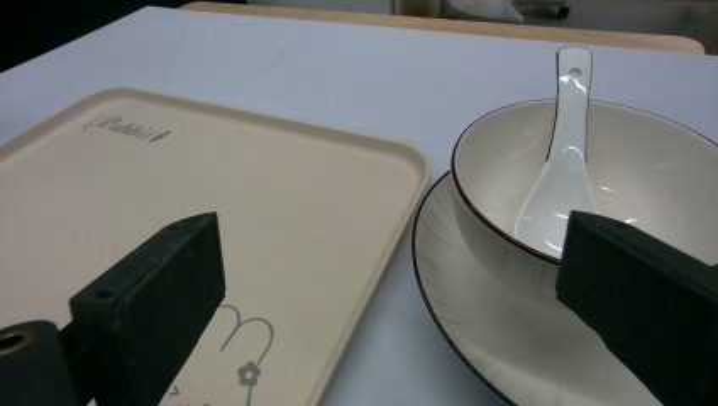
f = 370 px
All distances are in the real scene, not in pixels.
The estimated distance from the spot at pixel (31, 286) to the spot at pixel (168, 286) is 236 mm.
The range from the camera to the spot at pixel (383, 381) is 171 mm.
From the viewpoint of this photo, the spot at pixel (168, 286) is 68 mm away.
